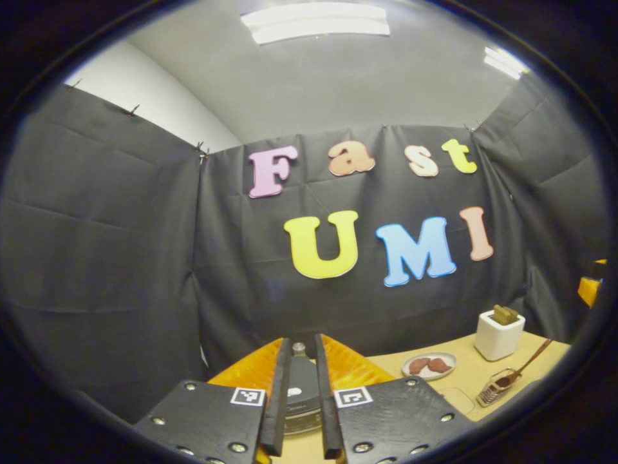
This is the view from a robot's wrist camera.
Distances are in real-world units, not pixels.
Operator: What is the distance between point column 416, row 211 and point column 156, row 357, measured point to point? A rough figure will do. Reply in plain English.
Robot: That's roughly 146 centimetres.
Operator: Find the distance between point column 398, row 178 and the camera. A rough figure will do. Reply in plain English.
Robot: It's 98 centimetres away.
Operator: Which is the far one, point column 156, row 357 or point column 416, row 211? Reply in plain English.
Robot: It would be point column 416, row 211.
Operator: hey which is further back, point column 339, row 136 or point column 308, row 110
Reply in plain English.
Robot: I'd go with point column 308, row 110.
